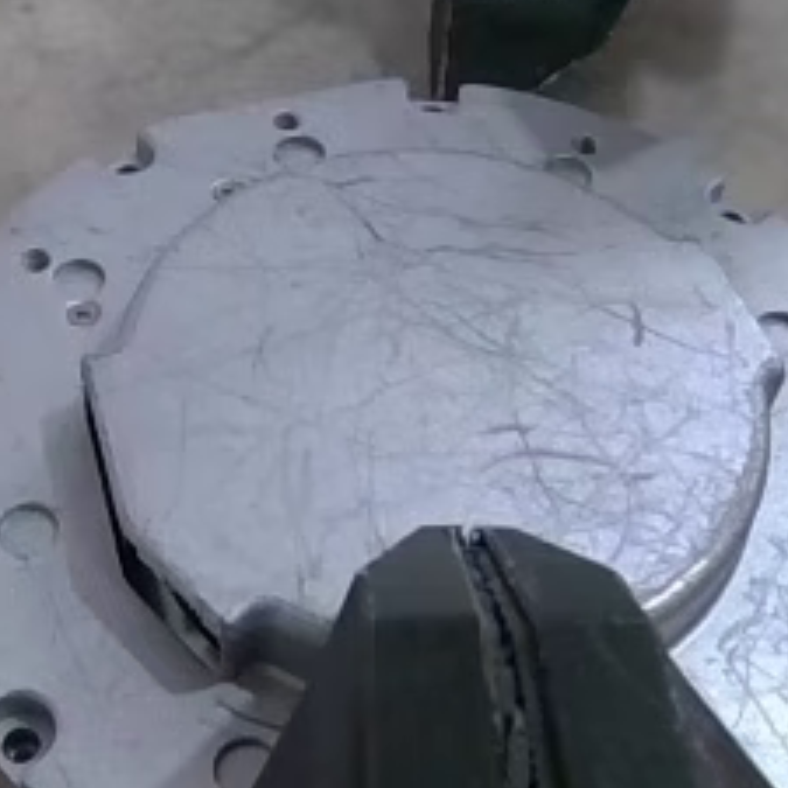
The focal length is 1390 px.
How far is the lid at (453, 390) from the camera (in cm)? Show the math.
Actual span ≈ 6.0 cm
Endpoints: (99, 435), (773, 350)
Span in pixels = sqrt((773 - 99)^2 + (435 - 350)^2) = 679 px
Depth = focal length * actual span / span in pixels = 1390 * 6.0 / 679 = 12.3 cm
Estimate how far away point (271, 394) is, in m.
0.116
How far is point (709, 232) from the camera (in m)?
0.138
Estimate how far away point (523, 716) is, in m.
0.071
